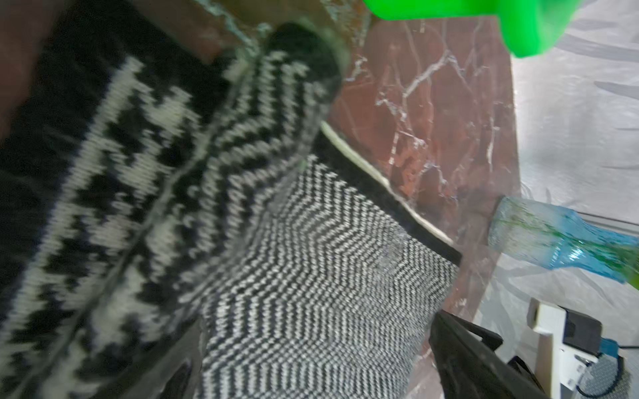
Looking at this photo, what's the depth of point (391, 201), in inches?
8.0 in
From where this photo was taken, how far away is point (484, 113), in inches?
12.8 in
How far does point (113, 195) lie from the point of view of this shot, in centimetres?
9.2 cm
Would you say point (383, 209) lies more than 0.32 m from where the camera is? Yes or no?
no
